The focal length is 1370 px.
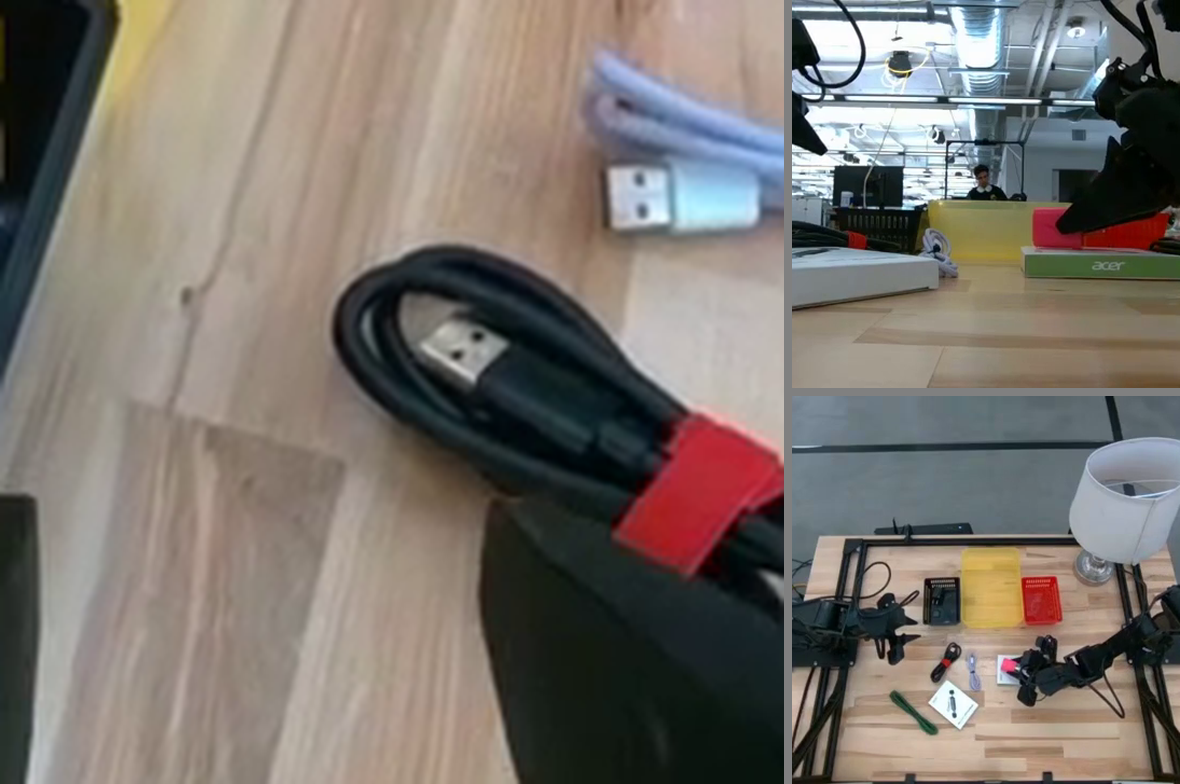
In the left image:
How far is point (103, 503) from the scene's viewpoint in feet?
0.76

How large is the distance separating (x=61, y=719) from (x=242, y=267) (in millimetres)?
90

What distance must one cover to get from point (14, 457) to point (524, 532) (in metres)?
0.15

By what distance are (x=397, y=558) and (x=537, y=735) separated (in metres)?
0.14

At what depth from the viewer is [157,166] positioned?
0.27 m

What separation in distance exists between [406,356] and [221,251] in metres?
0.04

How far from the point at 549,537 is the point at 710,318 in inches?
7.09

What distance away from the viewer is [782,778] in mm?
71

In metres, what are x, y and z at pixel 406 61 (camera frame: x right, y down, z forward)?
(0.002, -0.069, 0.287)

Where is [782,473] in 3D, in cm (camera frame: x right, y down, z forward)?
(5.9, 1.2, 22.7)

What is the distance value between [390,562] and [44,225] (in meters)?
0.09

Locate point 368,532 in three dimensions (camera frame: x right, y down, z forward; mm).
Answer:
(-5, 24, 240)

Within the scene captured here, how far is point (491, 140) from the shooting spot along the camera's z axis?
0.28 m

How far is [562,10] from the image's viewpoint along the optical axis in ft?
0.98

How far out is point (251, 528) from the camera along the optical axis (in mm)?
236

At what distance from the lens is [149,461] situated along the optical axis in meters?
0.24

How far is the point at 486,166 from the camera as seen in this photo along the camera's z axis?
10.95 inches

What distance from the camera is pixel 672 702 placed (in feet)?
0.27
